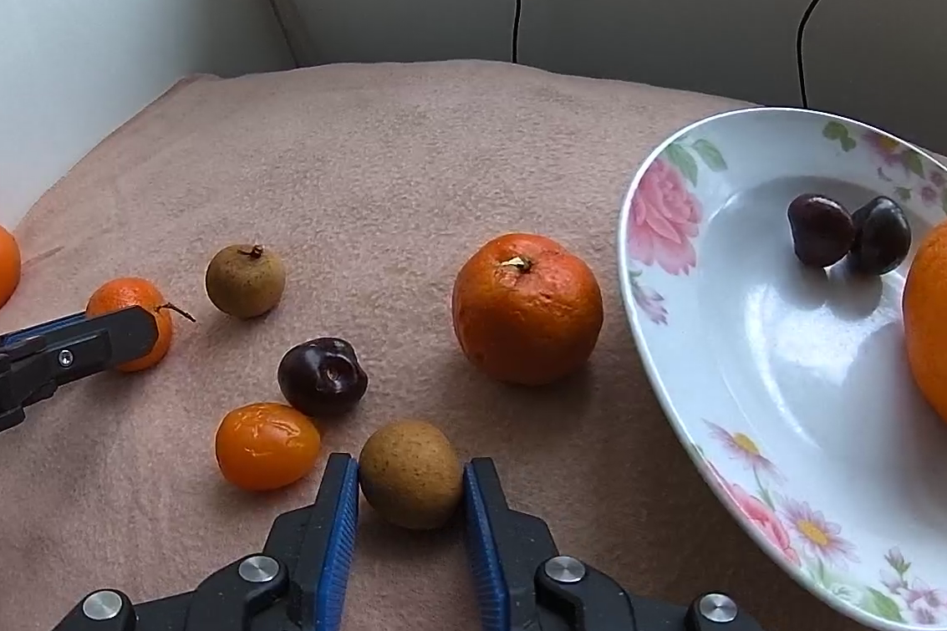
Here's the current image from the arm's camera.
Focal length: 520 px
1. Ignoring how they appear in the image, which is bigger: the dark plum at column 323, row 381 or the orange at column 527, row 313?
orange
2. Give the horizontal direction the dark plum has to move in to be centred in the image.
right
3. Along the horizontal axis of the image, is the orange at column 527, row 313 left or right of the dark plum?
right
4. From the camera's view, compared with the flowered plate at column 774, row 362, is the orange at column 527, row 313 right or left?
left
